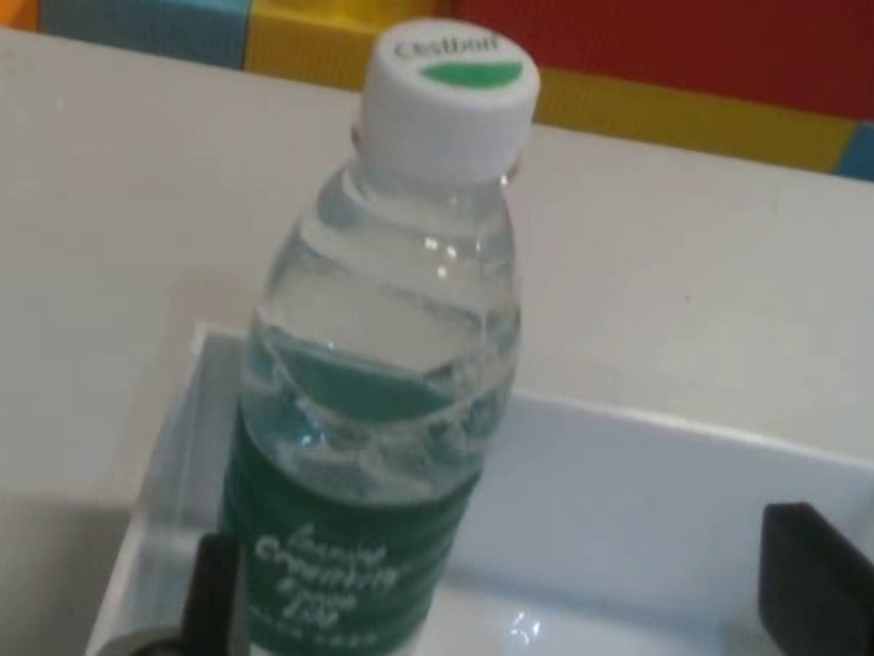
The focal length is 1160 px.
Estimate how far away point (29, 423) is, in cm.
38.7
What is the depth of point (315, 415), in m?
0.244
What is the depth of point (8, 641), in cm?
32.6
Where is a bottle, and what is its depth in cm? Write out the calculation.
Pixel: (384, 336)
Opposite edges: (253, 318), (506, 394)
Apparent size = √((506 − 253)² + (394 − 318)²) = 264 px
True size ≈ 5.7 cm
Distance = focal length × true size / apparent size = 1160 × 5.7 / 264 = 25.0 cm
